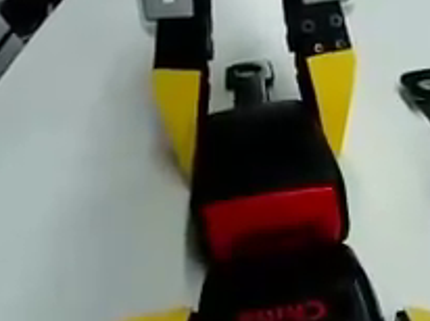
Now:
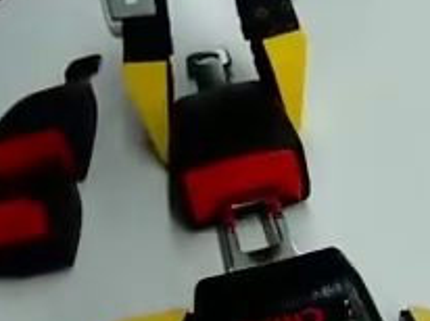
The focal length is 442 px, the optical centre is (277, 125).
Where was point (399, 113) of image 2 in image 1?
out of view
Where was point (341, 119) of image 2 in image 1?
out of view
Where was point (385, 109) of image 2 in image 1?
out of view
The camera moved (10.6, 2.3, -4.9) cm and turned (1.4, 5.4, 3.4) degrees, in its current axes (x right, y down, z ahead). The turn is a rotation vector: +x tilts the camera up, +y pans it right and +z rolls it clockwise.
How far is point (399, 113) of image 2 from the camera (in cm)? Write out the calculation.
In image 1: out of view, so can't triangulate
Depth by eye: about 22.3 cm
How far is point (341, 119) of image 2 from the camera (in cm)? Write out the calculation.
In image 1: out of view, so can't triangulate
Depth by eye: about 22.3 cm
